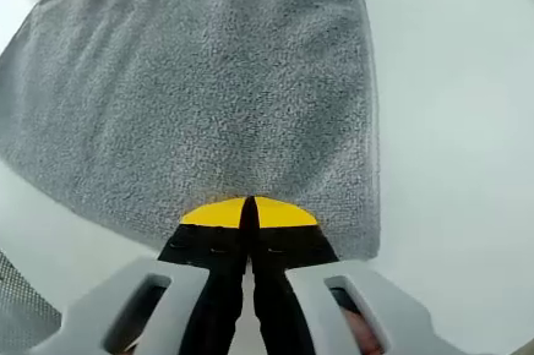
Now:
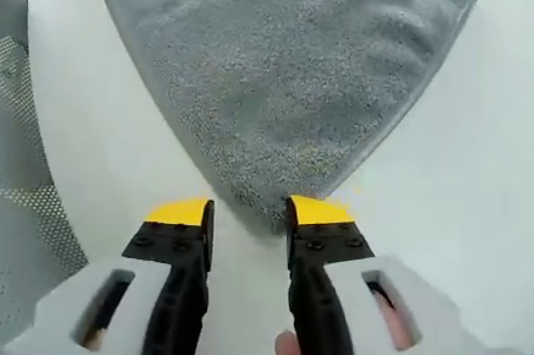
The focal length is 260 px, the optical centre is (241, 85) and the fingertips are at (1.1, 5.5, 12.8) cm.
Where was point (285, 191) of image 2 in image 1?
[336, 227]
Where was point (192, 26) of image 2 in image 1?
[127, 159]
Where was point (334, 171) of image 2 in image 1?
[364, 170]
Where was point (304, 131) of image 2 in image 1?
[309, 167]
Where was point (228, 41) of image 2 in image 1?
[170, 146]
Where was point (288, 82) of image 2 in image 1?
[256, 139]
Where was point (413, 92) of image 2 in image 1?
[365, 39]
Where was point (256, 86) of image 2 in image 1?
[233, 168]
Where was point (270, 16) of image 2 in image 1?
[185, 87]
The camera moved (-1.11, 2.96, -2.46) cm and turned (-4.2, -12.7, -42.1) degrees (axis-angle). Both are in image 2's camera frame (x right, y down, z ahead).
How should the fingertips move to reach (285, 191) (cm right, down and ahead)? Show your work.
Same point in image 1: (336, 227)
Lens distortion: too large to triangulate
Depth ~ 13.0 cm
Right of the camera ~ 2.4 cm
Down from the camera ~ 5.7 cm
Offset = (right, down, depth) - fingertips = (2.4, 5.7, 13.0) - (1.1, 5.5, 12.8) = (1.3, 0.2, 0.2) cm
Is that point where the fingertips would close? yes
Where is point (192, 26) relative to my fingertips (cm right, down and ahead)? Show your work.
Same point in image 1: (127, 159)
Lens distortion: large, but it has little effect on this depth
With the camera's turn undone = (127, 159) rotated by (4.2, 12.7, 42.1) degrees = (175, 68)
Disparity in y = 68 - 26 = 42 px
Pixels from centre = 68 - 85 = -17 px
Depth = (focal length * move down - pixels from centre * move ahead) / disparity = (260 * 2.96 - (-17) * (-2.46)) / 42 = (769.6 - 41.82) / 42 = 727.78 / 42 = 17.3 cm
Right of the camera ~ -3.3 cm
Down from the camera ~ -4.1 cm
Offset = (right, down, depth) - fingertips = (-3.3, -4.1, 17.3) - (1.1, 5.5, 12.8) = (-4.4, -9.6, 4.5) cm
Is that point where the fingertips would close? no
